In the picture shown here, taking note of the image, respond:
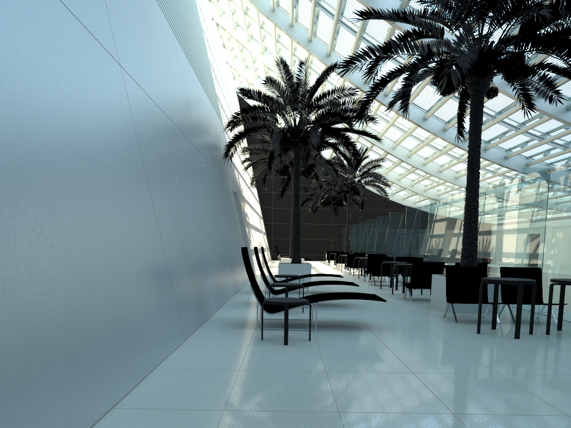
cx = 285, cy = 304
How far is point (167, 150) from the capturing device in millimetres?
7205

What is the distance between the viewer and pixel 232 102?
2861 cm

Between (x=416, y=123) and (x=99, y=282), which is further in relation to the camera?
(x=416, y=123)

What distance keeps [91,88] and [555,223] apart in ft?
25.3

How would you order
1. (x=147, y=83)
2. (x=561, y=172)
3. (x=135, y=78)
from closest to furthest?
(x=135, y=78) → (x=147, y=83) → (x=561, y=172)

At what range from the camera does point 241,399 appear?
3739 millimetres

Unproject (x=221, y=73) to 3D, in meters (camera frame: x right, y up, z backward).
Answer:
(-3.17, 11.49, -24.16)

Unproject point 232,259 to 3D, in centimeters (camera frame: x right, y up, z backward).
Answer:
(-138, 115, -1255)

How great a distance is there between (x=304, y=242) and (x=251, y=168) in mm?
7289

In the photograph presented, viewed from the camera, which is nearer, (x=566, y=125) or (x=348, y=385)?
(x=348, y=385)

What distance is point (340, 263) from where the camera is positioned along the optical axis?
86.4ft

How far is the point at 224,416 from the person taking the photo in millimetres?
3357

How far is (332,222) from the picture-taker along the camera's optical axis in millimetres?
36222

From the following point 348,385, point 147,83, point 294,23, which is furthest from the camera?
point 294,23

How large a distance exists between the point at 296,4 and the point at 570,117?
35.4ft

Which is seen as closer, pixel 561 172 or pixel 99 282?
pixel 99 282

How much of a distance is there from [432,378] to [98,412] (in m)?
2.84

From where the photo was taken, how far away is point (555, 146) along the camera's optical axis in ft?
57.8

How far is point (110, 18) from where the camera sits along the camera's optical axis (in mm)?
5587

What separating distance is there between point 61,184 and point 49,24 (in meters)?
1.42

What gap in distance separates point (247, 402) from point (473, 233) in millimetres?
7169

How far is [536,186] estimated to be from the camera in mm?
8773

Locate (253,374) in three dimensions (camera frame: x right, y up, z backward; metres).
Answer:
(-0.29, -0.64, -4.45)
